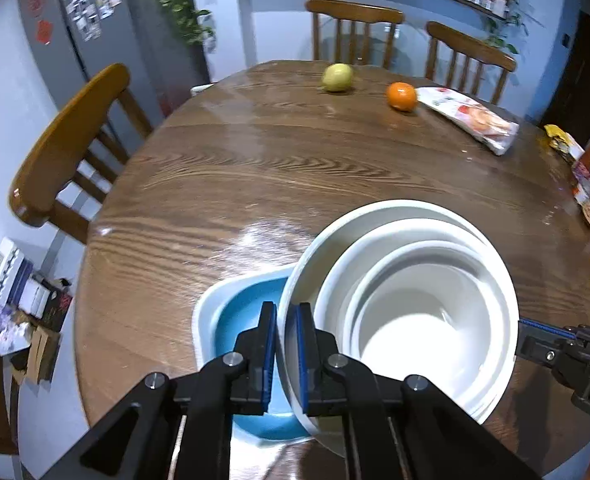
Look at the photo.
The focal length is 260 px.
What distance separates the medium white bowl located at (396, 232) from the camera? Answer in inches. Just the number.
5.0
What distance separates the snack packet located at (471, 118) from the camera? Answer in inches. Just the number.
13.9
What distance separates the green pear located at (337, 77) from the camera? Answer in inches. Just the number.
16.0
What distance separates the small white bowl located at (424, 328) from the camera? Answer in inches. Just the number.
5.0
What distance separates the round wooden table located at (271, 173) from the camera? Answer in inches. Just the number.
12.7
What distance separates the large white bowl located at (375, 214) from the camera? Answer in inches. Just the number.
5.3
